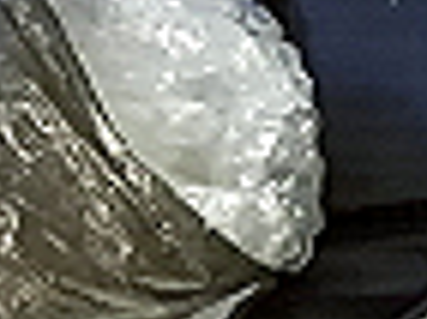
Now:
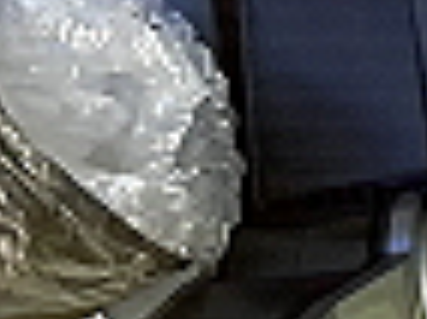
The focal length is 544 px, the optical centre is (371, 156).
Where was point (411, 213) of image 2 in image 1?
out of view
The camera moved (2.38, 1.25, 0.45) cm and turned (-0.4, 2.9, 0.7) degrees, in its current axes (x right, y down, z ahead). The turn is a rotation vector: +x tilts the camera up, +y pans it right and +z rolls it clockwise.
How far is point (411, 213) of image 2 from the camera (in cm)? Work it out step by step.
In image 1: out of view, so can't triangulate
Depth ≈ 36.6 cm
